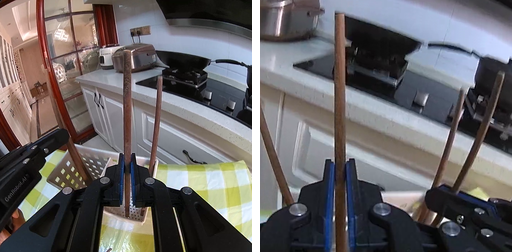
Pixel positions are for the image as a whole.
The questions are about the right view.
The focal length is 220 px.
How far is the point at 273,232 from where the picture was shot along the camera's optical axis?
0.202 feet

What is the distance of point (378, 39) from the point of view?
597mm

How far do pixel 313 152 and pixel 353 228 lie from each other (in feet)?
1.745

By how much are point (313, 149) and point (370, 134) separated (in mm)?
176

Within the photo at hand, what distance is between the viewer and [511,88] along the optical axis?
1.923 feet

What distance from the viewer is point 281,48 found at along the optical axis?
667mm

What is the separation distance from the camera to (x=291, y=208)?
0.247 ft

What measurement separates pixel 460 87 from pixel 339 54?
0.910 m

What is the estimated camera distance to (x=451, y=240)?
69 millimetres

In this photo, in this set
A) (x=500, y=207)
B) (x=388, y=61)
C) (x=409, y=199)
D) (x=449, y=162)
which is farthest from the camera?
(x=388, y=61)

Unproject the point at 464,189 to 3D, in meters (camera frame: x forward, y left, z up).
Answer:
(0.516, -0.199, -0.157)

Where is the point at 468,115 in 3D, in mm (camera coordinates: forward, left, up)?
(649, -253, 28)

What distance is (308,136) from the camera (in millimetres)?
562

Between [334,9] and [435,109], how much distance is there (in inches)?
28.78

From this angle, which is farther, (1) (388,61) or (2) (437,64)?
(2) (437,64)

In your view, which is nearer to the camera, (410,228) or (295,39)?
(410,228)

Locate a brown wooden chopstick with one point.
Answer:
(340,109)

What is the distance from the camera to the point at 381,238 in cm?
7.4
